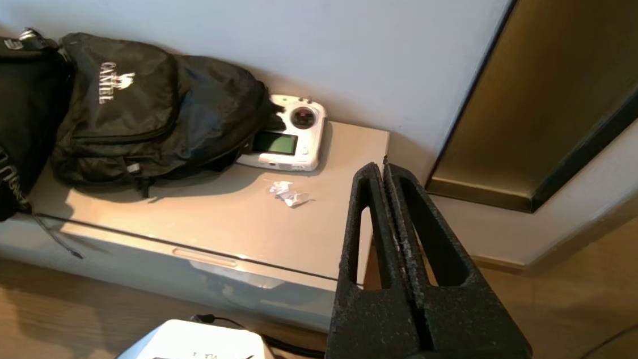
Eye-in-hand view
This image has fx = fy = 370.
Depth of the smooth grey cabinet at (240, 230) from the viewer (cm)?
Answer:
66.4 centimetres.
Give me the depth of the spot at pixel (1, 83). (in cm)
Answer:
About 62.3 centimetres from the camera.
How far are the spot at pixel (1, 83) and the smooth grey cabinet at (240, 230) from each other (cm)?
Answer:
Best guess: 46.1 centimetres.
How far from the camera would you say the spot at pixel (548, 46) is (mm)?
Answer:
Around 538 millimetres.
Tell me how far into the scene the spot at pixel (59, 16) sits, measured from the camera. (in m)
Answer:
It's roughly 0.739 metres from the lens.
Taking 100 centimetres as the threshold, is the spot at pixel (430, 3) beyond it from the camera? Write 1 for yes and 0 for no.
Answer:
0
